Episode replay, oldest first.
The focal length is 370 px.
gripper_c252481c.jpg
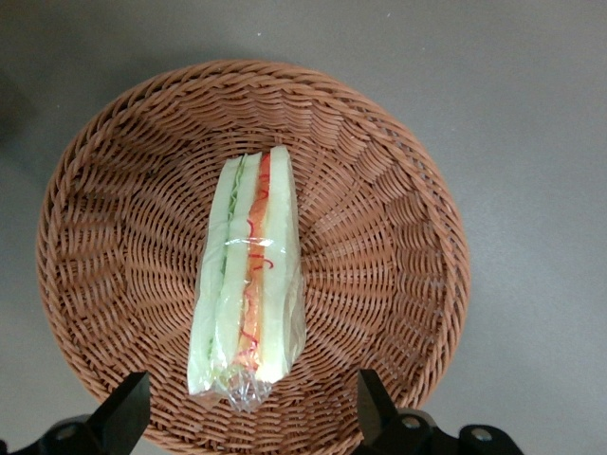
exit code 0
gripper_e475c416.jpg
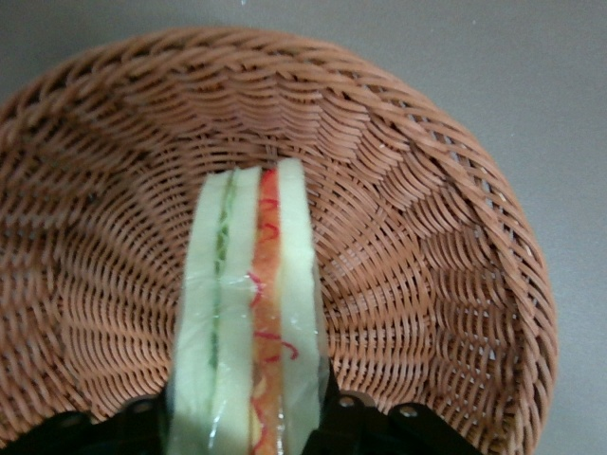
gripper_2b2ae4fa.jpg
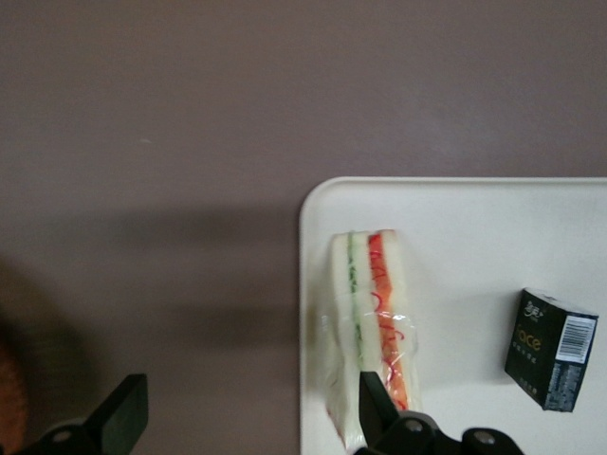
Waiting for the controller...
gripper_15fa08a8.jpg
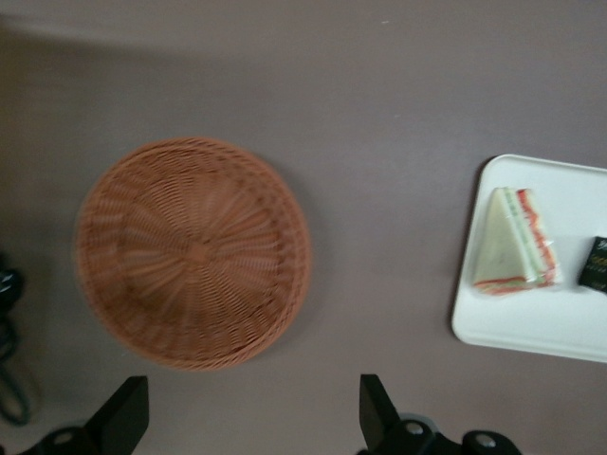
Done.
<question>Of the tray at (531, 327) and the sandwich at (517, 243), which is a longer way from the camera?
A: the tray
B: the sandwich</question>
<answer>A</answer>
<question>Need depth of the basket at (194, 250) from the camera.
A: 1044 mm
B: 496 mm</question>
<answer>B</answer>
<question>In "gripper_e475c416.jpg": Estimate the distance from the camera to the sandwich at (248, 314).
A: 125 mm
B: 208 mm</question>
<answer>A</answer>
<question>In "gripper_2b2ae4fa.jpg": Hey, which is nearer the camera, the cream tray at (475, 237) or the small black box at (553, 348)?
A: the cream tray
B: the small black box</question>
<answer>B</answer>
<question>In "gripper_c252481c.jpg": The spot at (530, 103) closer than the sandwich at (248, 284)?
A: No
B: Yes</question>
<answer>A</answer>
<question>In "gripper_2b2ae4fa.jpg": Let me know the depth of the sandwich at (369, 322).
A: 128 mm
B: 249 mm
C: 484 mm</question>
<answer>B</answer>
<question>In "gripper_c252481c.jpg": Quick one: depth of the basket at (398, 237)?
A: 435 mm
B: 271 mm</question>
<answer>B</answer>
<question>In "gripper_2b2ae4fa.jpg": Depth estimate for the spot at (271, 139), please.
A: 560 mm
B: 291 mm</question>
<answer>B</answer>
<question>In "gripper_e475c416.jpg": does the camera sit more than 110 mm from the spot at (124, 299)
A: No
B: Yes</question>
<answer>B</answer>
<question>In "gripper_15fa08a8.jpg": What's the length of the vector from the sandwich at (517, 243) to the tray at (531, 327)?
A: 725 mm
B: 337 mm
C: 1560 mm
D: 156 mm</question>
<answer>D</answer>
